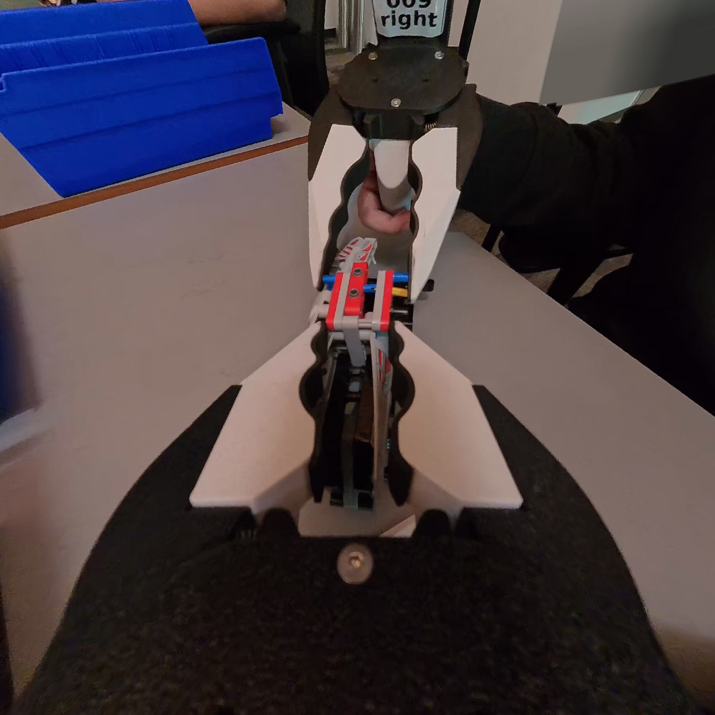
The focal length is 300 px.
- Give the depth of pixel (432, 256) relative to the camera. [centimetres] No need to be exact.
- 16 centimetres
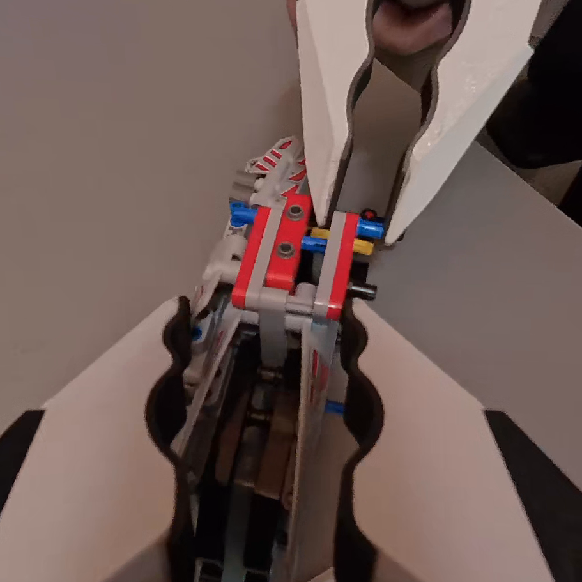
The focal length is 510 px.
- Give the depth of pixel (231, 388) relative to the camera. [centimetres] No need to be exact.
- 16 centimetres
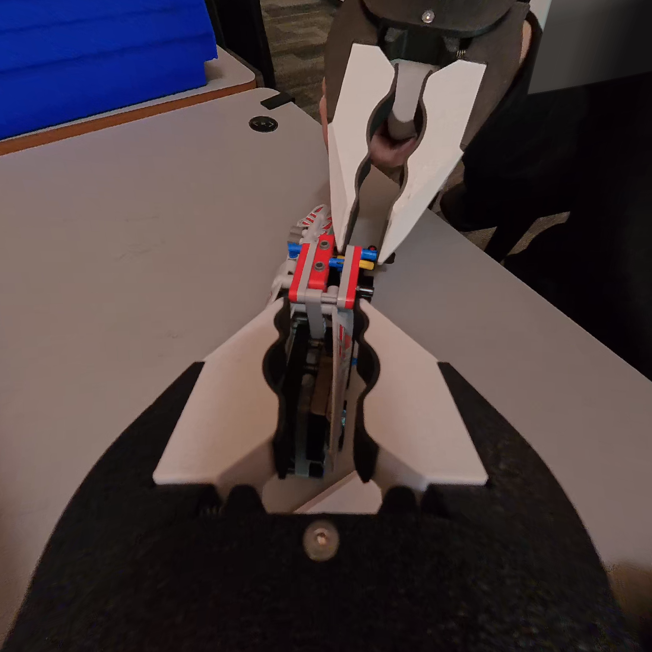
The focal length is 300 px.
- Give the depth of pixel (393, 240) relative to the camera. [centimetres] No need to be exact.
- 16 centimetres
